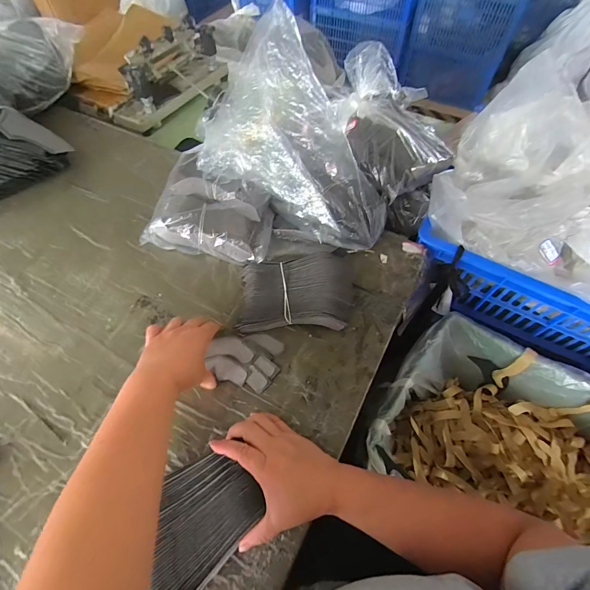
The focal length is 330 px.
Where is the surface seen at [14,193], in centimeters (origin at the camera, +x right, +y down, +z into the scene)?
(-56.4, -20.4, 66.9)

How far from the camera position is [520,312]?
60.6 centimetres

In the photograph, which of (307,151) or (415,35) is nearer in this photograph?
(307,151)

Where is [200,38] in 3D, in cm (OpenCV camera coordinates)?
(-25.4, -68.6, 89.4)

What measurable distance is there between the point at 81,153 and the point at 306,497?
0.798m

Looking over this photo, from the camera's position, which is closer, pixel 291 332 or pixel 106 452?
pixel 106 452

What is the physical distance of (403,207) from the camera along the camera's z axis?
64.2 cm

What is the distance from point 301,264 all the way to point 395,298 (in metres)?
0.162

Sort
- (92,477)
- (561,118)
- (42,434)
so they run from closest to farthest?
1. (92,477)
2. (42,434)
3. (561,118)

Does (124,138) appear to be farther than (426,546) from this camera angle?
Yes

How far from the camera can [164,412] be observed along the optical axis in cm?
33.8

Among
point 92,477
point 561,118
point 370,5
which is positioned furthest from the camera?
point 370,5

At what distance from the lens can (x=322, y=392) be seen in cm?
46.8

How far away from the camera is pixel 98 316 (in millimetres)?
531

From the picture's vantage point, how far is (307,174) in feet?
1.711

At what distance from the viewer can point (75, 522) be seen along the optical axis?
246 mm

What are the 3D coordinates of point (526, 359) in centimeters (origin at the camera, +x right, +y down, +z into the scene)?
(41.4, 11.6, 59.6)

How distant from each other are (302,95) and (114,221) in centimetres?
41.6

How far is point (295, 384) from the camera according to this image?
0.473 meters

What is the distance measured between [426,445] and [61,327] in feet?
2.458

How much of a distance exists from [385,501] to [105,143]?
0.853m

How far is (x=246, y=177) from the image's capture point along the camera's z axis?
1.878ft

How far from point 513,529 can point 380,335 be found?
0.265 m
